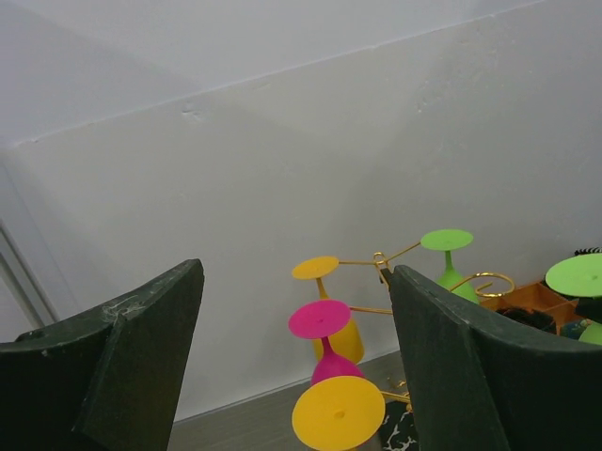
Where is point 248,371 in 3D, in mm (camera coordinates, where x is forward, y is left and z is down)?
(757, 109, 298)

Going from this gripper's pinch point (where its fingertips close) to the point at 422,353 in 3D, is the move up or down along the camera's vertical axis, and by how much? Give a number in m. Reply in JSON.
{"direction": "down", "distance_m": 0.021}

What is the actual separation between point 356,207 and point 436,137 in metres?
0.193

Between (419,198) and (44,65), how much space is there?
2.159 ft

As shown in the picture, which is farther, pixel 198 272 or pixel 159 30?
pixel 159 30

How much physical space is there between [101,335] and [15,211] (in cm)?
68.0

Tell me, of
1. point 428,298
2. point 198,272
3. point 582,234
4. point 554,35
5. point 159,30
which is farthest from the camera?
point 582,234

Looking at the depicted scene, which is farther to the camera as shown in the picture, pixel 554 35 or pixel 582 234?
pixel 582 234

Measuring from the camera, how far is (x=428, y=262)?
744mm

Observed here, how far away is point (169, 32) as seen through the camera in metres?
0.563

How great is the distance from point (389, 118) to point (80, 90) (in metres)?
0.507

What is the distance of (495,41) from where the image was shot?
635 mm

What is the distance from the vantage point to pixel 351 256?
2.348ft

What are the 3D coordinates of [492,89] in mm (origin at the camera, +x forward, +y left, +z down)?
(659, -345, -249)

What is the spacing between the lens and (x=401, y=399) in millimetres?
611

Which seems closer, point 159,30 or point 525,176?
point 159,30

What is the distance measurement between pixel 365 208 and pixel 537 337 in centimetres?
62.2

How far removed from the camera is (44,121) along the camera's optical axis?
0.570m

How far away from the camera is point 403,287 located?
0.129 m

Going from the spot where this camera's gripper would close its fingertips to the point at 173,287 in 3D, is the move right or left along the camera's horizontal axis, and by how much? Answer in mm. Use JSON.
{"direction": "left", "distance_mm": 38}

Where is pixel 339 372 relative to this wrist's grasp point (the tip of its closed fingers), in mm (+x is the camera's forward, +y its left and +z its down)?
(291, -47, 158)

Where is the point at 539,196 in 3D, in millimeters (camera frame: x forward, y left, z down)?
(736, -480, -62)

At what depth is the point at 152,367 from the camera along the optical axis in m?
0.100

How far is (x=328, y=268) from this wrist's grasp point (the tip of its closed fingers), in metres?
0.412

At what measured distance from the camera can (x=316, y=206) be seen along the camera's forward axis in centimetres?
67.6

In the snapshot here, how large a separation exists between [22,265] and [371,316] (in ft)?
2.108

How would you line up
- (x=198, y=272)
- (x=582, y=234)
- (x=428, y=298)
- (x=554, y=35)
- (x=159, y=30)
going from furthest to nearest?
1. (x=582, y=234)
2. (x=554, y=35)
3. (x=159, y=30)
4. (x=198, y=272)
5. (x=428, y=298)
